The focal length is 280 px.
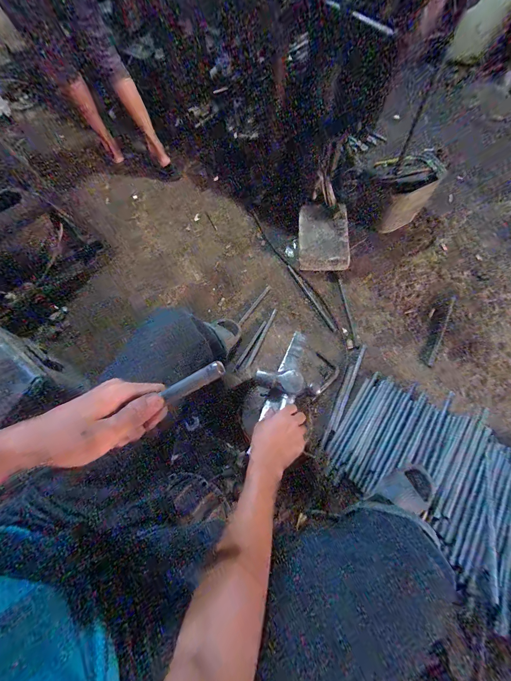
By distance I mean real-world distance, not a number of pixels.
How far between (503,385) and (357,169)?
999 mm

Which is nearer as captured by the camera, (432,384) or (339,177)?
(432,384)

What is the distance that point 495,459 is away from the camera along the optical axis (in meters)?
0.794

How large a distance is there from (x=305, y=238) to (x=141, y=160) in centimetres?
85.4

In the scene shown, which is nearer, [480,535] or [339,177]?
[480,535]

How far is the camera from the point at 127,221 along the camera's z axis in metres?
1.286

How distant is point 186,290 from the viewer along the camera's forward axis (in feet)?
3.771

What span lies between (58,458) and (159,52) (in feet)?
5.041

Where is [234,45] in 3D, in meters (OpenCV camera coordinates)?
(-0.076, -1.075, 1.026)

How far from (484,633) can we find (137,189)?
184.7 centimetres

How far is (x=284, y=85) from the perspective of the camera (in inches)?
43.25

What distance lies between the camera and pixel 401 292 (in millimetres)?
1156

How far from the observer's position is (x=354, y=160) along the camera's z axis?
1.146 m

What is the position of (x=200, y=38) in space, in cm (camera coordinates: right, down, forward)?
(-20.4, -112.1, 104.5)

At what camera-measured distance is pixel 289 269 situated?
1178 mm

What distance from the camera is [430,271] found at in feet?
3.936

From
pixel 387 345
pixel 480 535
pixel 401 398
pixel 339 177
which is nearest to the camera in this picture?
pixel 480 535

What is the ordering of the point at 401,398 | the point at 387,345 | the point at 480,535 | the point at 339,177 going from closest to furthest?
the point at 480,535
the point at 401,398
the point at 387,345
the point at 339,177

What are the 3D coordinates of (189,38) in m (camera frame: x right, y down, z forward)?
(-0.248, -1.141, 1.064)

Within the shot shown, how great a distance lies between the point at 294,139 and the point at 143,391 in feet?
4.356

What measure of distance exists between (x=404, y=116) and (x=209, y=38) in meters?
0.777

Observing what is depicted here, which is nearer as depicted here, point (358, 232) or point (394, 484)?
point (394, 484)

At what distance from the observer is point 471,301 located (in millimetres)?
1153
